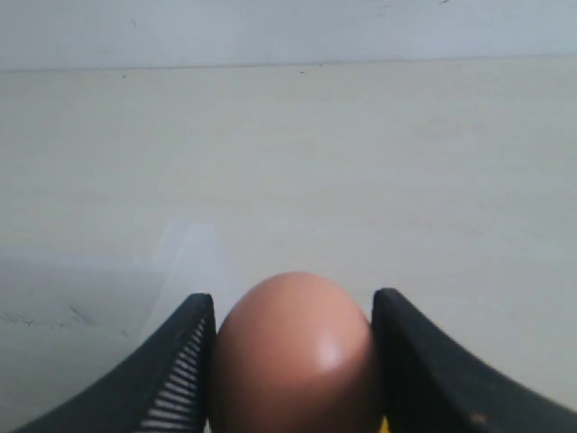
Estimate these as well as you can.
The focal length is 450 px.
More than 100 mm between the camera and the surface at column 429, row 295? yes
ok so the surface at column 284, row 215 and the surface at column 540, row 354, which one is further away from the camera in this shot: the surface at column 284, row 215
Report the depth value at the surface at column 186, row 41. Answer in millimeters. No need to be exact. about 368 mm
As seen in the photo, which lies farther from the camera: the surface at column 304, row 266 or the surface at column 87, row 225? the surface at column 87, row 225
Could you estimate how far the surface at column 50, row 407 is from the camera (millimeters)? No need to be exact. about 202 mm
